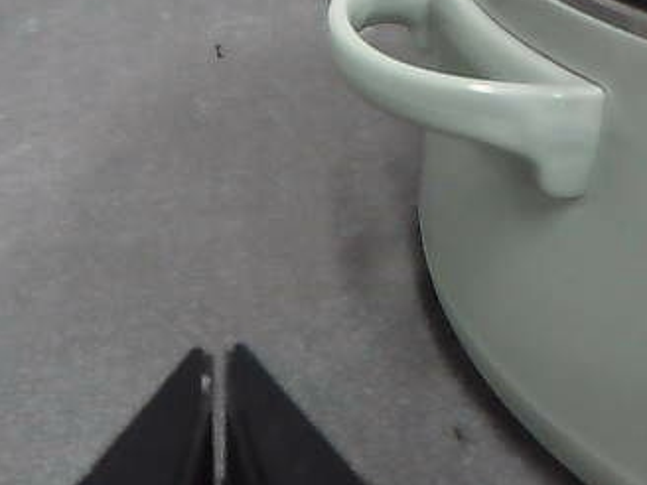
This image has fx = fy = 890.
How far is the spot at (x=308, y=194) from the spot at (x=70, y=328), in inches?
4.5in.
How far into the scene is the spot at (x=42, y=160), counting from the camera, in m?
0.397m.
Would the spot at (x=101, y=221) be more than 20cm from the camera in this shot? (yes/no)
Yes.
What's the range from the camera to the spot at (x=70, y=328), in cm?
31.3cm.
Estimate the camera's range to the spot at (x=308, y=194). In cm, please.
37.1cm.
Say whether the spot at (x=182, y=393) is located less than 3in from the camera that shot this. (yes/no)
No.
